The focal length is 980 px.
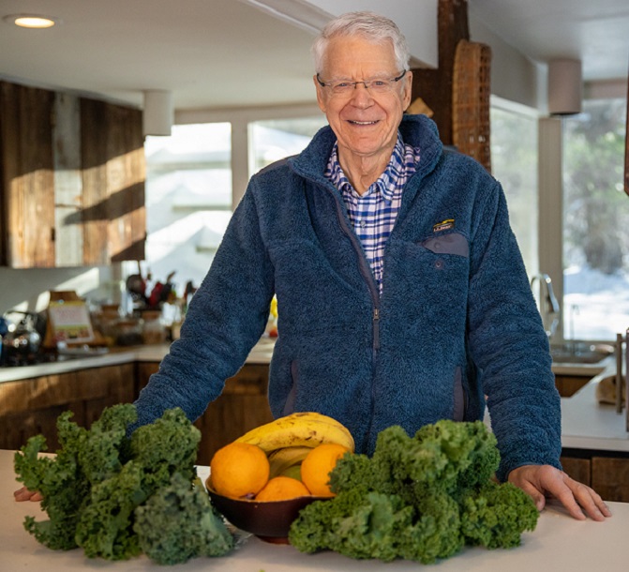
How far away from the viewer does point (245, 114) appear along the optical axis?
628 centimetres

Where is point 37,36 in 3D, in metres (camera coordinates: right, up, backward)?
(-1.15, 1.04, -4.05)

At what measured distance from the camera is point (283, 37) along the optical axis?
13.7 feet

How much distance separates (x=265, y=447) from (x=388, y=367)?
46 cm

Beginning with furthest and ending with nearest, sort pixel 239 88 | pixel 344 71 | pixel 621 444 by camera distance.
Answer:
1. pixel 239 88
2. pixel 621 444
3. pixel 344 71

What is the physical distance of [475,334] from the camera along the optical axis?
1.82 meters

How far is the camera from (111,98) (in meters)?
5.66

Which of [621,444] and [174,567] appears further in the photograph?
[621,444]

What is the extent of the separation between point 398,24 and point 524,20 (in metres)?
1.60

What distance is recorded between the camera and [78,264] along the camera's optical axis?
5410 millimetres

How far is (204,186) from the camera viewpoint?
6469 millimetres

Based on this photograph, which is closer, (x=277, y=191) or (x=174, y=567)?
(x=174, y=567)

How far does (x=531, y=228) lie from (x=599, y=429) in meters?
4.57

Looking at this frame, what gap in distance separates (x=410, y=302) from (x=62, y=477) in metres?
0.76

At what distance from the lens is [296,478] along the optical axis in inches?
55.7

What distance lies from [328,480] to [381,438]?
0.35ft

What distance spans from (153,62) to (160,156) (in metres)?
1.90

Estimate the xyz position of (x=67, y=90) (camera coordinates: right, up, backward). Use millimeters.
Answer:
(-1351, 1067, -5324)

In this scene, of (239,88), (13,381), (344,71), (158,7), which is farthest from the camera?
(239,88)

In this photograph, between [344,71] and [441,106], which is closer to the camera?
[344,71]

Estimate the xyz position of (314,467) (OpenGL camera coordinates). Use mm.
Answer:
(0, -249, -1338)

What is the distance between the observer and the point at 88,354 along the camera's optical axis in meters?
4.86

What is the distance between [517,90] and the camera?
644cm
